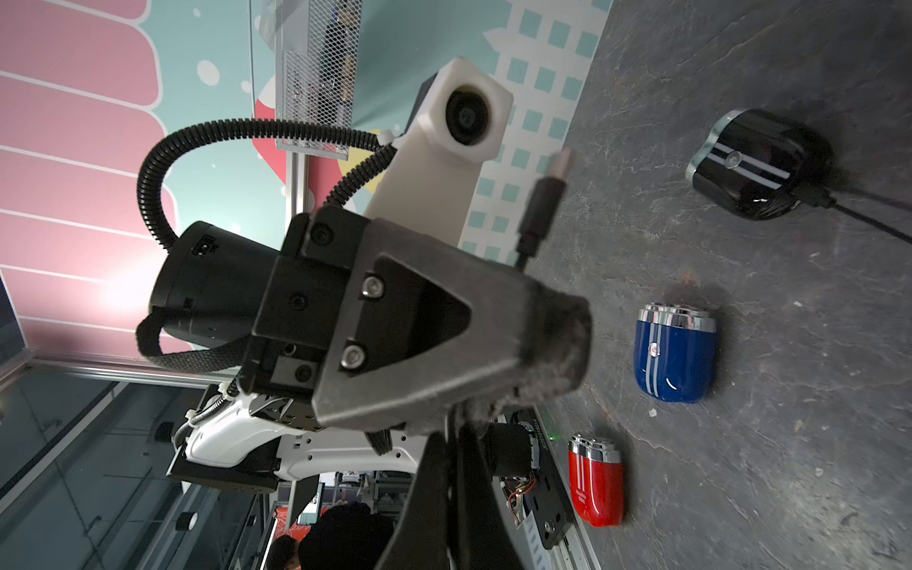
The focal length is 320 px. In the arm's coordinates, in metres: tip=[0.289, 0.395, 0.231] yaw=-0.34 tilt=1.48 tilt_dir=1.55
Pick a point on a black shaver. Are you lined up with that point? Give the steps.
Black shaver: at (754, 164)
Where the gripper would land if lowered straight down: right of the picture
Error right in the picture ≈ 0.058 m, ignoring height (the point only appears left of the landing spot because of the viewpoint)
Error up in the picture ≈ 0.158 m
Picture right, in the arm's axes = (cos(yaw), sin(yaw)) = (cos(-0.34), sin(-0.34)) = (0.943, -0.333)
Picture up, in the arm's axes = (-sin(yaw), cos(yaw)) = (0.333, 0.943)
Move = error right × picture right + error up × picture up = 0.058 × (0.943, -0.333) + 0.158 × (0.333, 0.943) = (0.107, 0.130) m
Goal = tip + move = (0.289, 0.395) + (0.107, 0.130) = (0.396, 0.525) m
Distance to move = √(0.107² + 0.130²) = 0.168 m
Lined up (within 0.02 m)? 0.168 ≥ 0.02, so no
